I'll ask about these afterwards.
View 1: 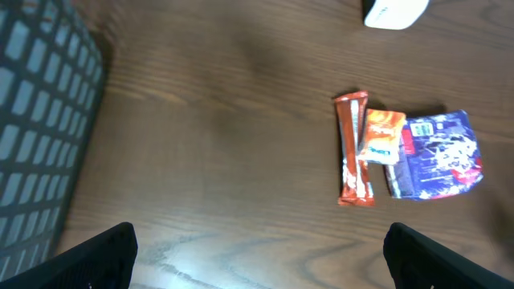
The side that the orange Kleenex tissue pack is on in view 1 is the right.
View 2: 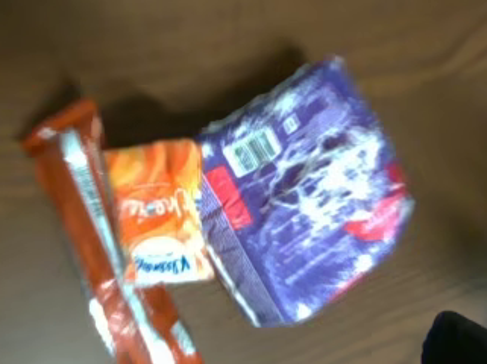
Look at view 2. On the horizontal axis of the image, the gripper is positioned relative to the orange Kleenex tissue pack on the right.
